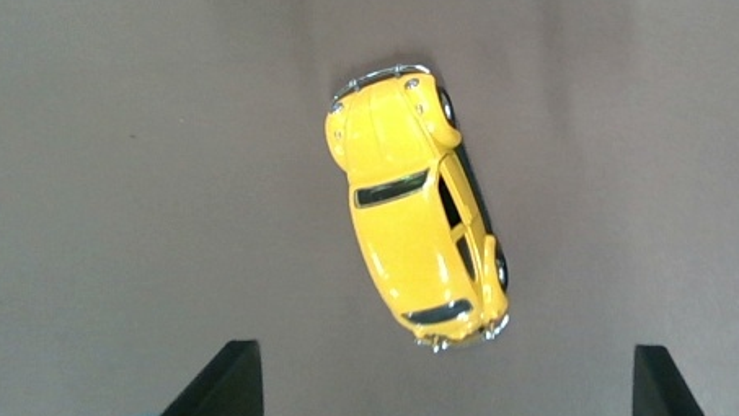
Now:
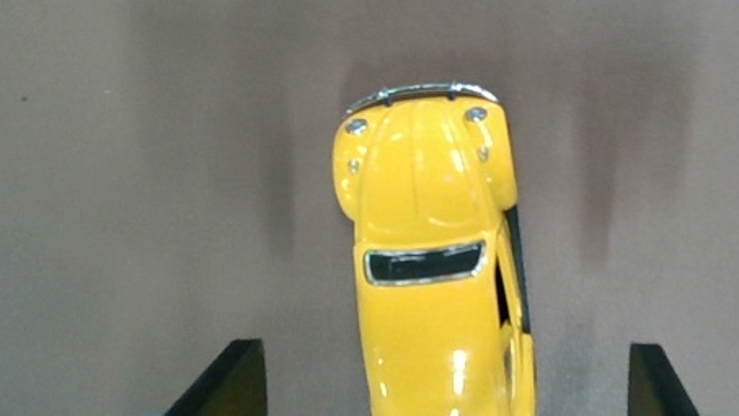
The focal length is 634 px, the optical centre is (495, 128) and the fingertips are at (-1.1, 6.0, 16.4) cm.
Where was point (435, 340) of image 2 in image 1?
[406, 239]
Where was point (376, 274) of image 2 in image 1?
[362, 202]
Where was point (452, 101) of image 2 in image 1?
[397, 79]
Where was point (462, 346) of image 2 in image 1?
[424, 240]
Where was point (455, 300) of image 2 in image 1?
[413, 211]
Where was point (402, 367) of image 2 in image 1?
[389, 259]
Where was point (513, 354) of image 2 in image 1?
[469, 244]
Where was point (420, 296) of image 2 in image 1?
[390, 211]
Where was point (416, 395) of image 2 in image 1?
[403, 276]
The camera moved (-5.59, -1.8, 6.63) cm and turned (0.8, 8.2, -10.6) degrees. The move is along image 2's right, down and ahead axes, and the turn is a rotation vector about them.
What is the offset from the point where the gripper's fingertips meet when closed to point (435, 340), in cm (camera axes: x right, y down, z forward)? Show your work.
Same point in image 1: (406, 239)
Lens distortion: small
Corrected for the turn = (406, 239) rotated by (-0.8, -8.2, 10.6) degrees = (290, 224)
Shift in x = 290 - 435 = -145 px
Pixels from centre = 290 - 495 = -205 px
Depth = (focal length * move right - pixels from centre * move ahead) / shift = (634 * (-5.59) - (-205) * 6.63) / (-145) = (-3544.06 - (-1359.15)) / (-145) = -2184.91 / (-145) = 15.1 cm
Right of the camera = (x - centre x) * depth / focal length = (435 - 495) * 15.1 / 634 = -1.4 cm
Down from the camera = (y - centre y) * depth / focal length = (340 - 128) * 15.1 / 634 = 5.0 cm
From the fingertips = (right, down, depth) - fingertips = (-1.4, 5.0, 15.1) - (-1.1, 6.0, 16.4) = (-0.3, -1.0, -1.3) cm
Would closing now pinch that exact spot? maybe
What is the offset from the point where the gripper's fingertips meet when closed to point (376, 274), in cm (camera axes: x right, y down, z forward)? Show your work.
Same point in image 1: (362, 202)
Lens distortion: small
Corrected for the turn = (362, 202) rotated by (-0.8, -8.2, 10.6) degrees = (251, 179)
Shift in x = 251 - 376 = -125 px
Pixels from centre = 251 - 495 = -244 px
Depth = (focal length * move right - pixels from centre * move ahead) / shift = (634 * (-5.59) - (-244) * 6.63) / (-125) = (-3544.06 - (-1617.72)) / (-125) = -1926.34 / (-125) = 15.4 cm
Right of the camera = (x - centre x) * depth / focal length = (376 - 495) * 15.4 / 634 = -2.9 cm
Down from the camera = (y - centre y) * depth / focal length = (274 - 128) * 15.4 / 634 = 3.5 cm
From the fingertips = (right, down, depth) - fingertips = (-2.9, 3.5, 15.4) - (-1.1, 6.0, 16.4) = (-1.8, -2.5, -1.0) cm
Would closing now pinch that exact spot? no
